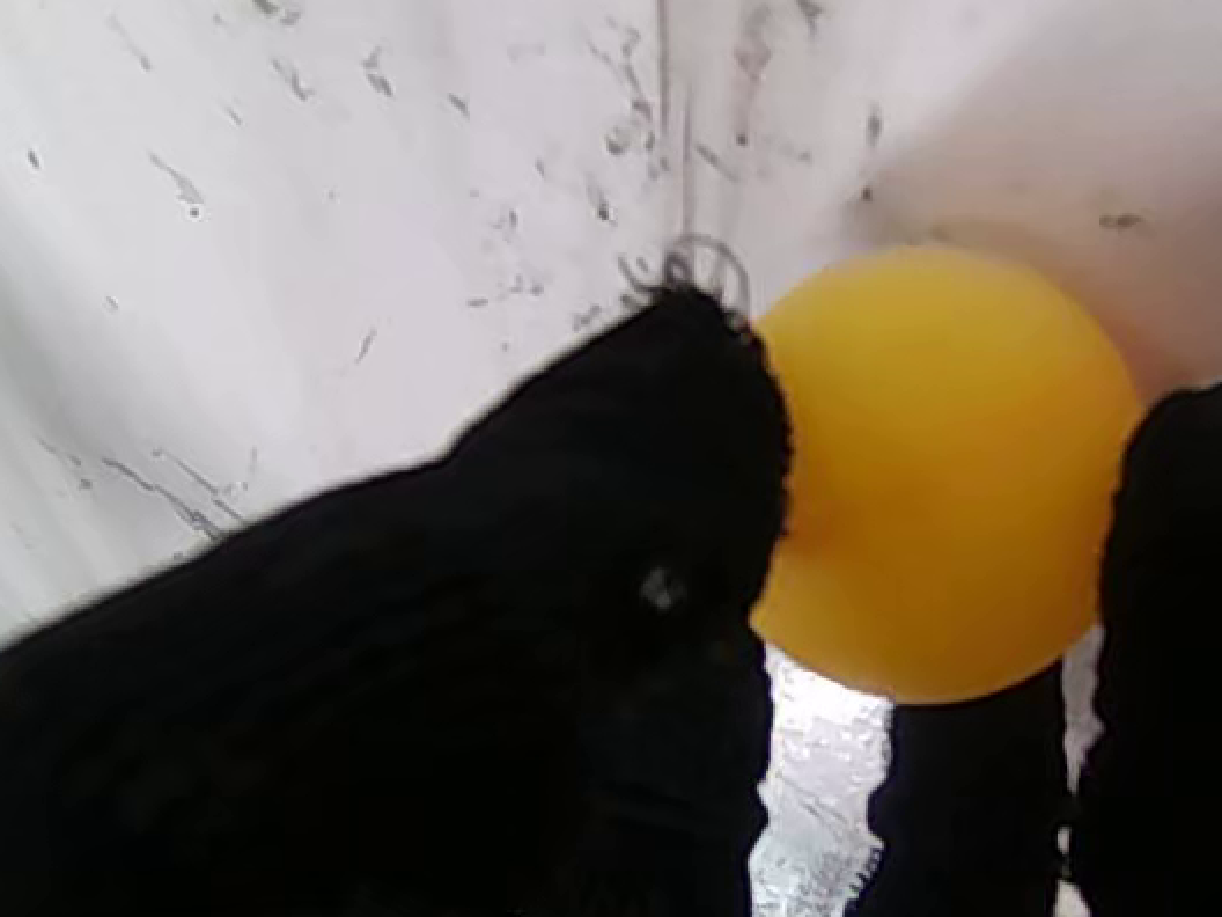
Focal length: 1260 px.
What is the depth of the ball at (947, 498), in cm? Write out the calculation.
Actual size ~ 4.1 cm
Endpoints: (946, 700), (949, 251)
Size in pixels = sqrt((949 - 946)**2 + (700 - 251)**2) = 449 px
Depth = focal length * actual size / size in pixels = 1260 * 4.1 / 449 = 11.5 cm
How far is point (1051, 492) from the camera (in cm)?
11.0
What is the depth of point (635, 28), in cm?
12.1
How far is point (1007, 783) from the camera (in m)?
0.139
